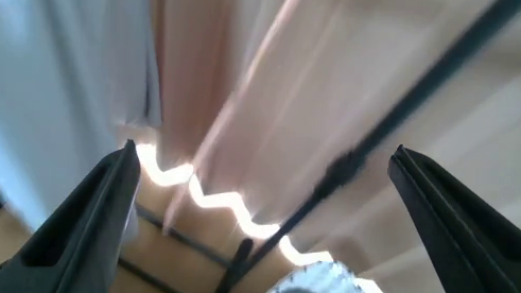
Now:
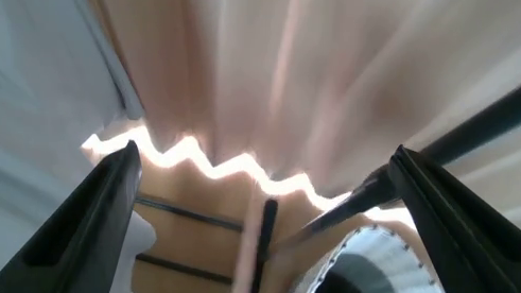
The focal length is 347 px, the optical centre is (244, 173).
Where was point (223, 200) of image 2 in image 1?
[205, 228]
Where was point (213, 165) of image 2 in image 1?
[204, 194]
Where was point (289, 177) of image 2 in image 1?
[268, 223]
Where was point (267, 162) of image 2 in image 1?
[252, 203]
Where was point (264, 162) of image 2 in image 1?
[249, 204]
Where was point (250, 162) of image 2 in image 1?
[238, 201]
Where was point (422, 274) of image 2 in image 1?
out of view
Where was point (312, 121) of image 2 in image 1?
[298, 161]
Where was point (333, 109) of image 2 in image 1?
[317, 152]
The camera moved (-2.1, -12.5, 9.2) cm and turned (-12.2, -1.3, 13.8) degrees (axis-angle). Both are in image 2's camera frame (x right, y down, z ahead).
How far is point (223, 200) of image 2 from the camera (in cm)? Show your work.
Same point in image 1: (205, 228)
Lens distortion: small
Corrected for the turn = (205, 228) rotated by (12.2, 1.3, -13.8) degrees = (219, 161)
Parallax in y = 161 - 200 = -39 px
Pixels from centre = 161 - 173 = -12 px
Depth = (focal length × move down - pixels from centre × move ahead) / parallax = (347 × (-12.5) - (-12) × 9.2) / (-39) = (-4337.5 - (-110.4)) / (-39) = -4227.1 / (-39) = 108.4 cm
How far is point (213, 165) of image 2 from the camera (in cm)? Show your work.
Same point in image 1: (204, 194)
Lens distortion: small
Corrected for the turn = (204, 194) rotated by (12.2, 1.3, -13.8) degrees = (209, 129)
Parallax in y = 129 - 165 = -36 px
Pixels from centre = 129 - 173 = -44 px
Depth = (focal length × move down - pixels from centre × move ahead) / parallax = (347 × (-12.5) - (-44) × 9.2) / (-36) = (-4337.5 - (-404.8)) / (-36) = -3932.7 / (-36) = 109.2 cm
